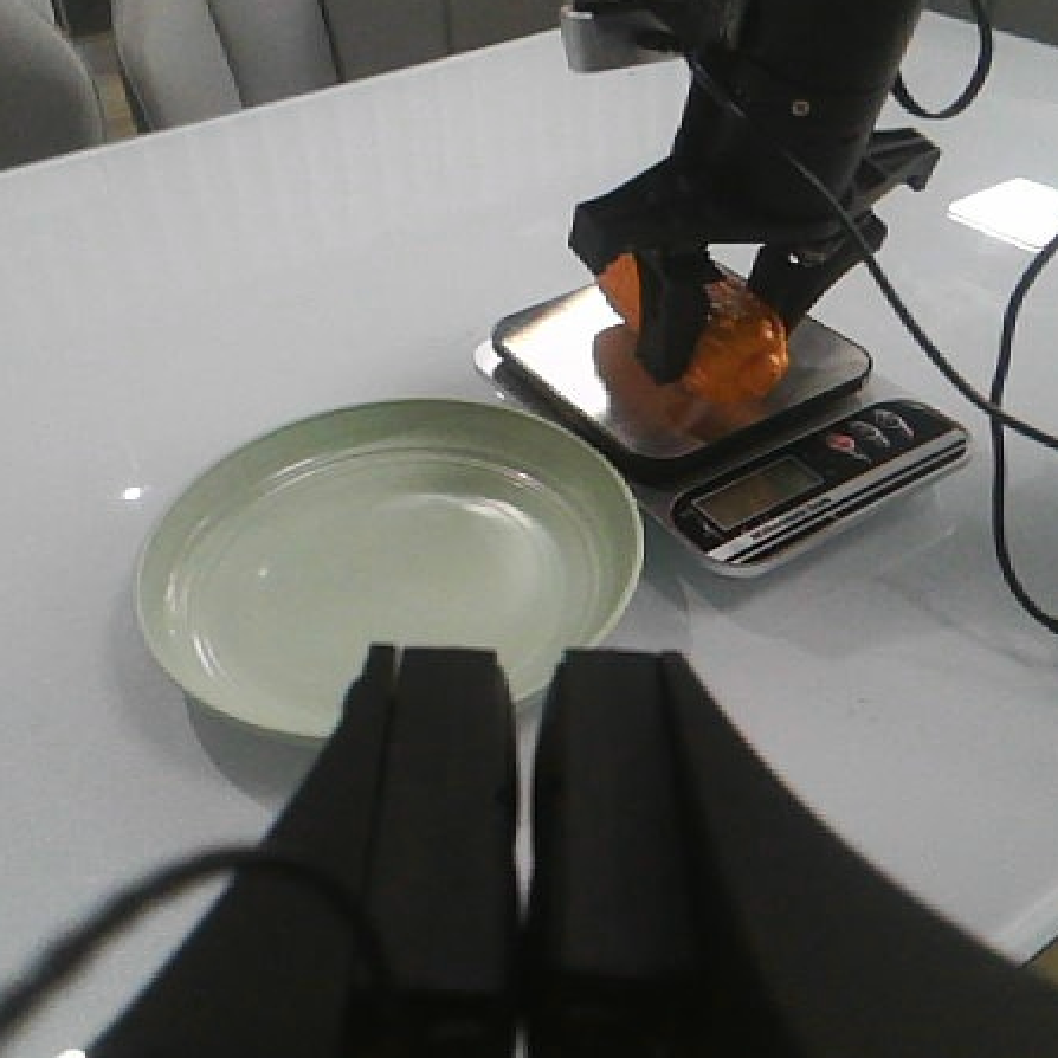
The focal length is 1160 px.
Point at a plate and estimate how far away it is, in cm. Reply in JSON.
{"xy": [384, 521], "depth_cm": 49.8}
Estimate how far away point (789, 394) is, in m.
0.509
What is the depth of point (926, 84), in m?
0.888
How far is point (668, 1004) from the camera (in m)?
0.079
